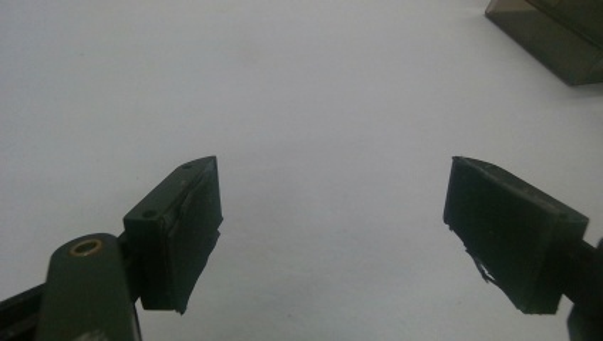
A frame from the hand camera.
Camera-to-box at pixel (555, 36) range? Answer in a sentence. Answer: Measured from the camera, the box at pixel (555, 36) is 11.4 inches away.
I'd like the distance from the camera to pixel (313, 110). Answer in a sentence. Answer: Looking through the camera, pixel (313, 110) is about 8.9 inches away.
Between pixel (477, 250) and pixel (327, 87), which is nearer the lens? Answer in a sentence. Answer: Comparing pixel (327, 87) with pixel (477, 250), the nearer to the camera is pixel (477, 250).
